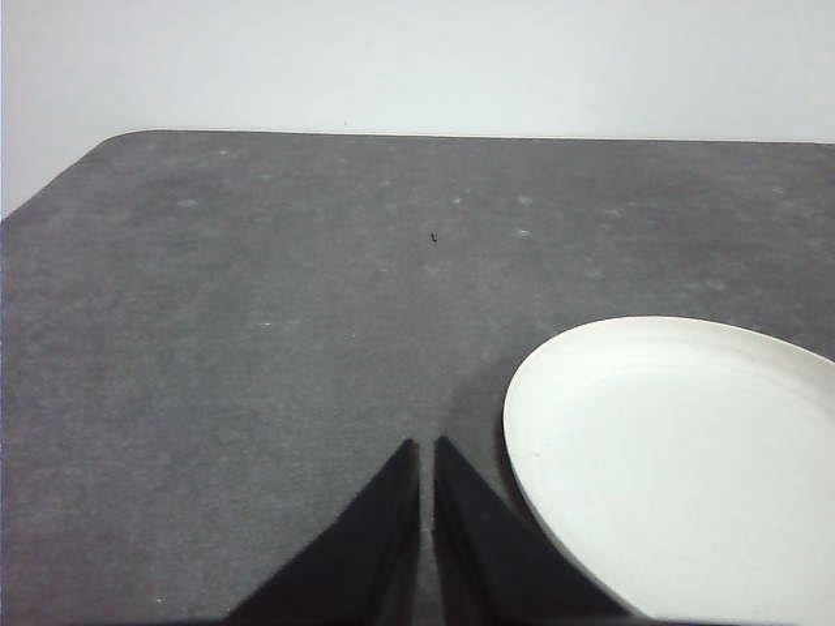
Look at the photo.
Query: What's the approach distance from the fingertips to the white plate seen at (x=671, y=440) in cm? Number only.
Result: 14.9
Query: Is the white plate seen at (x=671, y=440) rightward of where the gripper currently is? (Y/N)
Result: Y.
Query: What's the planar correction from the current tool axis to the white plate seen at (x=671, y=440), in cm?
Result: 12.0 to the right, 9.1 down
